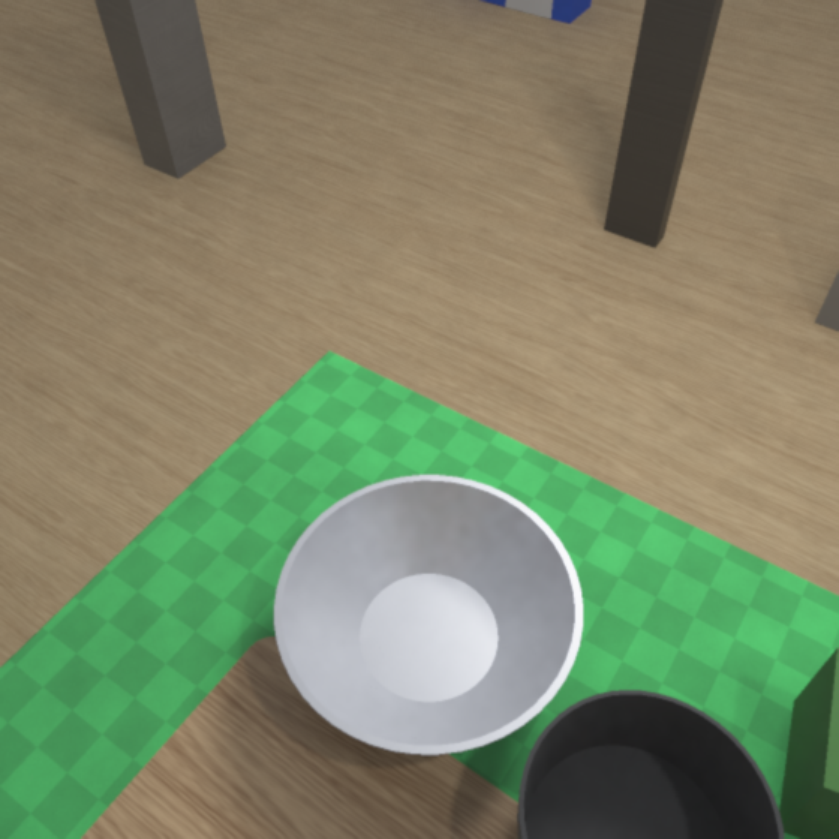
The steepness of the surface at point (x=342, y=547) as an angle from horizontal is 48°.
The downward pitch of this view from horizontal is 49°.
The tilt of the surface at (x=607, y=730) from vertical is 6°.
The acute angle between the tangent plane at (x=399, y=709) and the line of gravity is 44°.
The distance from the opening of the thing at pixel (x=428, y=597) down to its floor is 3.8 cm.
